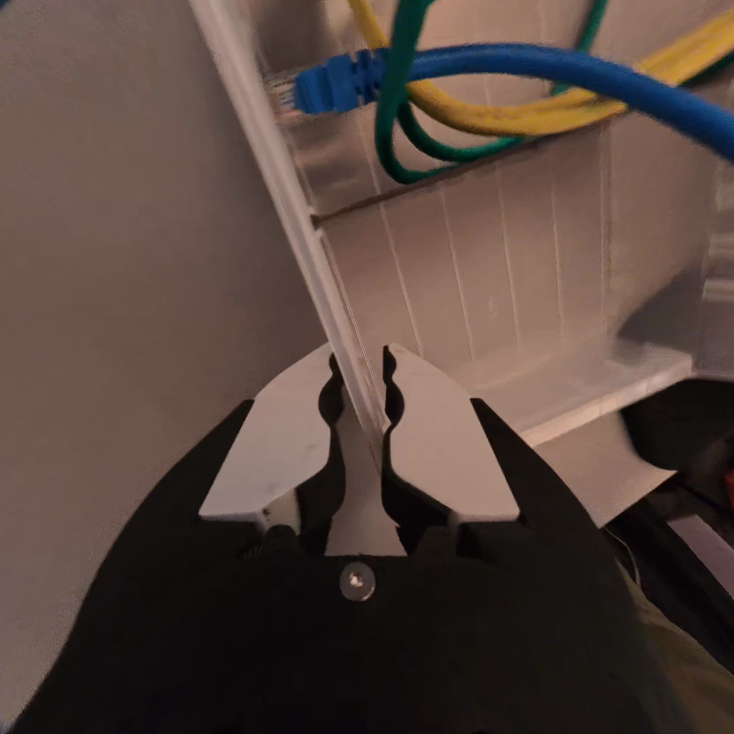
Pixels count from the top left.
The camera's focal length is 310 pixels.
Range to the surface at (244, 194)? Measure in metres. 0.147m
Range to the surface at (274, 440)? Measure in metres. 0.080m
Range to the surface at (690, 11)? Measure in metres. 0.166m
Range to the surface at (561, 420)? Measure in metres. 0.208m
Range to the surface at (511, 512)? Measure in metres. 0.064m
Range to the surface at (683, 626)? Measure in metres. 0.504m
